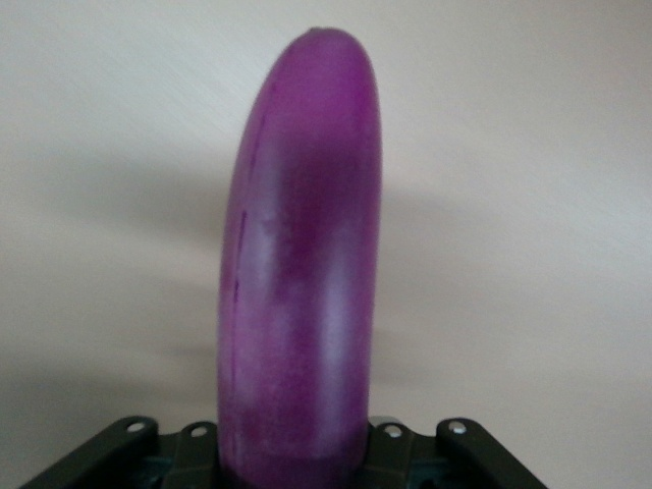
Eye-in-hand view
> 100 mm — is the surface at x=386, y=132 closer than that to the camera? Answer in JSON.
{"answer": false}
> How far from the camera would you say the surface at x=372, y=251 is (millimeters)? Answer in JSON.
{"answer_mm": 102}
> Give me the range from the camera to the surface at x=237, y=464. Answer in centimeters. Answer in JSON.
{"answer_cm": 9.4}
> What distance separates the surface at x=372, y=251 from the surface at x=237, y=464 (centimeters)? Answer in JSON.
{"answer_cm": 6.1}
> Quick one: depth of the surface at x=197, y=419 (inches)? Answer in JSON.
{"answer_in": 8.0}
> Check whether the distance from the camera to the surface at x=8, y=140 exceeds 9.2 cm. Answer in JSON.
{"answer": true}
